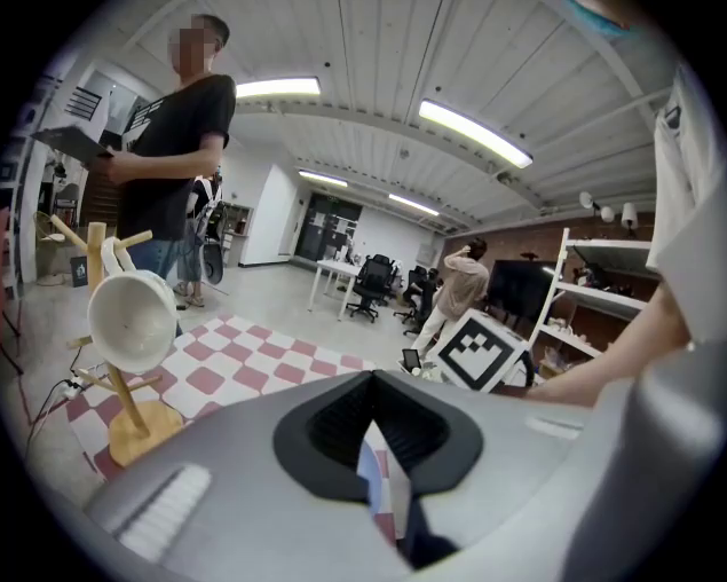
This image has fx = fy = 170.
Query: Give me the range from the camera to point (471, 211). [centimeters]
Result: Around 353.5 centimeters.
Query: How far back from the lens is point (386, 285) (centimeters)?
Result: Looks like 324.7 centimeters.
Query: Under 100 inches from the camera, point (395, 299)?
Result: no
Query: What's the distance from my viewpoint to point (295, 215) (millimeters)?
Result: The camera is 4906 millimeters from point (295, 215).
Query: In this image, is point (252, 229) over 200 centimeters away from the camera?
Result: yes
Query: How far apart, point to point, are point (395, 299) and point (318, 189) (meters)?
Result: I'd say 4.124 meters.
